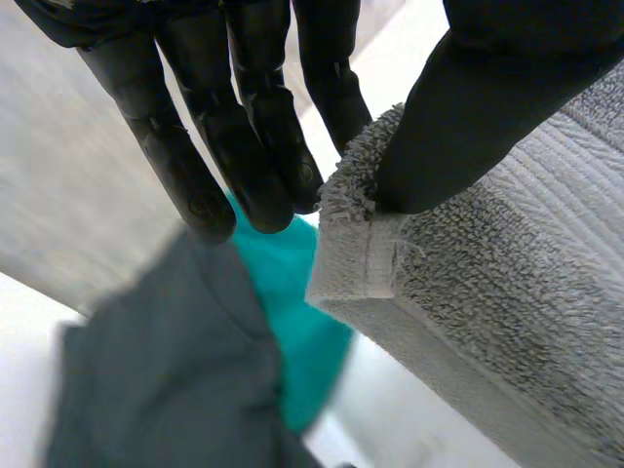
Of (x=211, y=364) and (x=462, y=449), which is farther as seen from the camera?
(x=211, y=364)

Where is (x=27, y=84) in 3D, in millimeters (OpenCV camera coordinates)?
(-404, -217, 537)

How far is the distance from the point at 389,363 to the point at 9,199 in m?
0.60

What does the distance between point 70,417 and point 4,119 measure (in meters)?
0.45

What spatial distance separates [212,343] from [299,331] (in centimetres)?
7.1

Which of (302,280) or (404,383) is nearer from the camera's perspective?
(404,383)

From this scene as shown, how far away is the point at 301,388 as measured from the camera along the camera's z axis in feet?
0.93

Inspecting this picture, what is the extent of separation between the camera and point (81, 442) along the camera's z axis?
12.25 inches

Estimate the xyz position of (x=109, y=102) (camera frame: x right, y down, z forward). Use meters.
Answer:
(-0.315, -0.209, 0.589)

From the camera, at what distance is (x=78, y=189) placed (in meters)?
0.61

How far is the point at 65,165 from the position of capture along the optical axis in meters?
0.59

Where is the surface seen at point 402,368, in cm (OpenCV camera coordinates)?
(6.5, 9.5, 27.8)

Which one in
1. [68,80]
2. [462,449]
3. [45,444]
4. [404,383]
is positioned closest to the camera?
[462,449]

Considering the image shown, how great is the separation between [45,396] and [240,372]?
0.32 m

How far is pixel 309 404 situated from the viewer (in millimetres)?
281

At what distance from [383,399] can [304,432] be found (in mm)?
70

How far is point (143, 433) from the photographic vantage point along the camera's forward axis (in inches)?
11.38

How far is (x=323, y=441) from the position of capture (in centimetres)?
28.0

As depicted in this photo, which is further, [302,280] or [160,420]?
[302,280]

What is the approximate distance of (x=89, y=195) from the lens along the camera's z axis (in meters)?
0.61

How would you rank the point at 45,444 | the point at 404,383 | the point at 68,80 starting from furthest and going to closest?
the point at 68,80 → the point at 45,444 → the point at 404,383

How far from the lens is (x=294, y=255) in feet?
1.22

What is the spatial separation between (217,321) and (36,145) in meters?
0.47
